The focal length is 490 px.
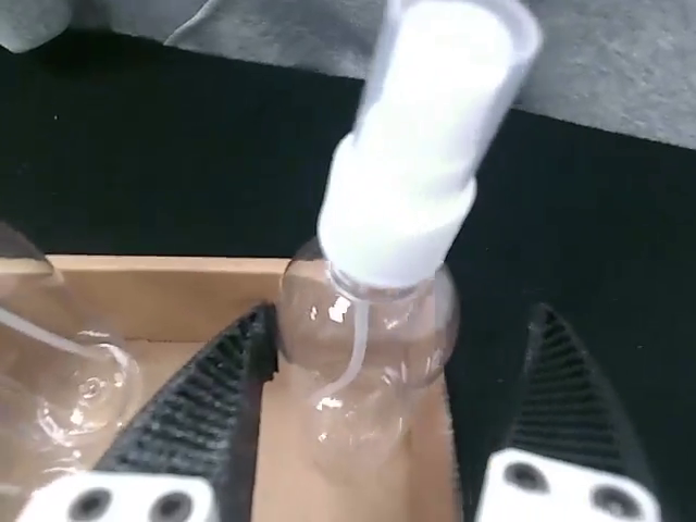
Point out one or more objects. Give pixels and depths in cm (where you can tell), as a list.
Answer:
- cardboard box (163, 295): 17.4 cm
- spray-topped bottle (364, 381)

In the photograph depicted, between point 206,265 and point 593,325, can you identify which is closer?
point 206,265

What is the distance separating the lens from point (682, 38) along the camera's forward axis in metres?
0.23

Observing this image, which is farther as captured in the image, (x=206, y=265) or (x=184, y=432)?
(x=206, y=265)

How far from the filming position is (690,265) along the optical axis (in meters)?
0.21

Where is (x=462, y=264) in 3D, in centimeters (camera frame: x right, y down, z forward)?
(5.3, 0.4, 21.8)

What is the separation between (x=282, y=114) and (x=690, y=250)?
20.9 cm

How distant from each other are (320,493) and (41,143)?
229 mm

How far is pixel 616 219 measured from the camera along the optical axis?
230mm

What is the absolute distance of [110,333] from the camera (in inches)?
7.61

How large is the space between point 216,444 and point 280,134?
0.20 metres

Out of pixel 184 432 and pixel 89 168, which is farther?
pixel 89 168

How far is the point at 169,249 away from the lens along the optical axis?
0.741ft

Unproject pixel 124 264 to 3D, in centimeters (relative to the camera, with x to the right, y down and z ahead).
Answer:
(-7.2, 0.3, 16.4)

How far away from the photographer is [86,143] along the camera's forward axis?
26.4cm

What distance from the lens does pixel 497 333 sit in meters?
0.20

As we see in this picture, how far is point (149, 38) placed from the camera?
0.30m

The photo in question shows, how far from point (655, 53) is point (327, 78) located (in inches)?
6.51
